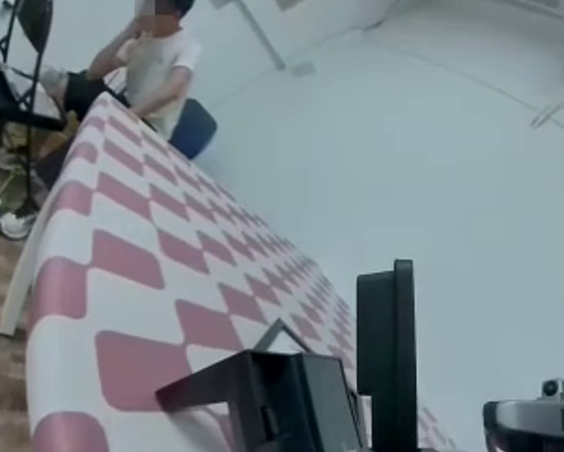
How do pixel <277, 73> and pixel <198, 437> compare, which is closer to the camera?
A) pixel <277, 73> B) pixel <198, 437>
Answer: B)
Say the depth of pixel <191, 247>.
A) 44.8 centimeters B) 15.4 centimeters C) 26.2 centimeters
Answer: A)
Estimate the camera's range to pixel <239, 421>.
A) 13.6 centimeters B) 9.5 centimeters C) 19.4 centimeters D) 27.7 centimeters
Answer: A)
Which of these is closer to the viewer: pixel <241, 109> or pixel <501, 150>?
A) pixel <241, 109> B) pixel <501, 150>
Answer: B)
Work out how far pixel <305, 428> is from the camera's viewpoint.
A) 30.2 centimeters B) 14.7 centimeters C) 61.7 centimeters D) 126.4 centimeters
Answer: B)
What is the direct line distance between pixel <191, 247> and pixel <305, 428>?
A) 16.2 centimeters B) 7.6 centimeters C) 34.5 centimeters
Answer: C)
